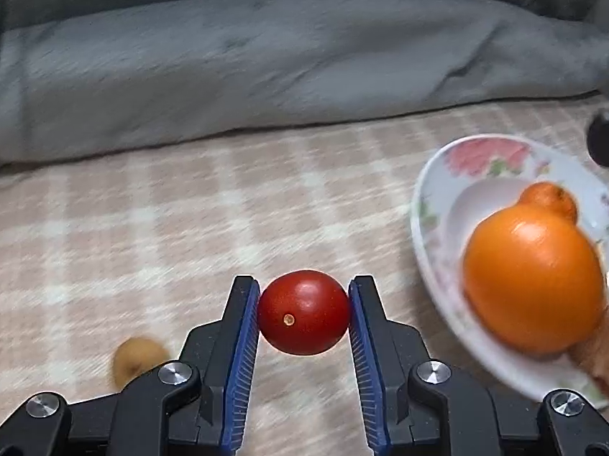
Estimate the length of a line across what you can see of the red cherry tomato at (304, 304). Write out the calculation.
Physical span ~ 2.3 cm
Endpoints: (304, 270), (304, 355)
Span in the image = 355 - 270 = 85 px
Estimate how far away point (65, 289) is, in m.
0.18
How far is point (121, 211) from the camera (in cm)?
21.7
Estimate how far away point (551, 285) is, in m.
0.16
